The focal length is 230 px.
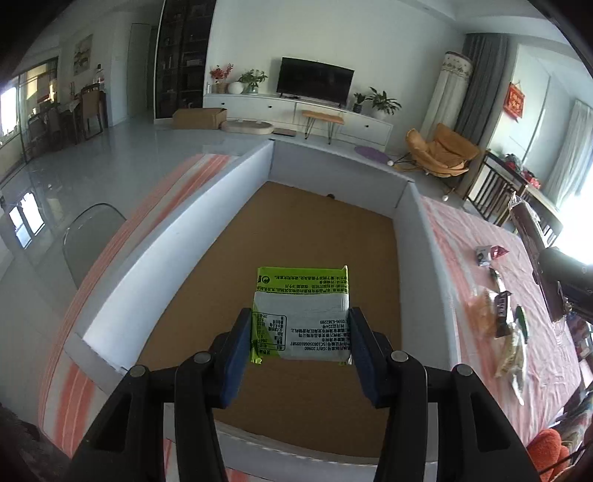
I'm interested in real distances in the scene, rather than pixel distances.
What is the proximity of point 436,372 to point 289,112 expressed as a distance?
2832 millimetres

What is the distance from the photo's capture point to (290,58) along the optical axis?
194.3 centimetres

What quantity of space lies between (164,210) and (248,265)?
0.203m

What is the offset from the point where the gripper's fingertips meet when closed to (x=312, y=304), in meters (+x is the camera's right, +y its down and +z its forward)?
(0.007, -0.010, -0.019)

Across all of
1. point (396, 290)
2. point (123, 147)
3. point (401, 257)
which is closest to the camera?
point (396, 290)

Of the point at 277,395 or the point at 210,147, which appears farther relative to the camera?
the point at 210,147

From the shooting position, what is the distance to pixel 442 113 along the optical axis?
6.319 feet

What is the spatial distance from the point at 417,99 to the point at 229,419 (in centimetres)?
327.2

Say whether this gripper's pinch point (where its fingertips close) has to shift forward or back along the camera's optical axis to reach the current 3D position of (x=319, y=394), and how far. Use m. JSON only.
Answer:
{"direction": "forward", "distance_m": 0.073}

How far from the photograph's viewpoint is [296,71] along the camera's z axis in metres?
2.058

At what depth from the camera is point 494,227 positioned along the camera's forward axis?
62.5cm

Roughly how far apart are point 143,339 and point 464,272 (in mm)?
568

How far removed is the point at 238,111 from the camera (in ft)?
7.583

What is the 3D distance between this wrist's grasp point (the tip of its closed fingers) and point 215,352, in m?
0.062

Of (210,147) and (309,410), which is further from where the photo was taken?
(210,147)

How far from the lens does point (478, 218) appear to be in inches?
24.82

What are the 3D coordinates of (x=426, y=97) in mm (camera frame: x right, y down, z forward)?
(1620, -1999, 2059)

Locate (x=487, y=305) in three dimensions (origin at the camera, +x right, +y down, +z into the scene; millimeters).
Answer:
(316, 86, 279)

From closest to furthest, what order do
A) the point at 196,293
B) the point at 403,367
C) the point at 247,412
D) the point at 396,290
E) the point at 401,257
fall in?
the point at 403,367
the point at 247,412
the point at 196,293
the point at 396,290
the point at 401,257

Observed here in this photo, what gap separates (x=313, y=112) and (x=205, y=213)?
2.531m

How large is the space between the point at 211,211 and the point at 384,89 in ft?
9.579

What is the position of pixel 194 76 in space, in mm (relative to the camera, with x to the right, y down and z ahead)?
(-1322, -2240, 1987)

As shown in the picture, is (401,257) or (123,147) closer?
(401,257)

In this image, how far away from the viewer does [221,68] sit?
2.015 meters

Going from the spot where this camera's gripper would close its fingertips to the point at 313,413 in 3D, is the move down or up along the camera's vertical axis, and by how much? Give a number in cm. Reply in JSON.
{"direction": "down", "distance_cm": 12.4}

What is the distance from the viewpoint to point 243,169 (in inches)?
13.40

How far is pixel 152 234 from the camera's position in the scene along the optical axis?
19.2 centimetres
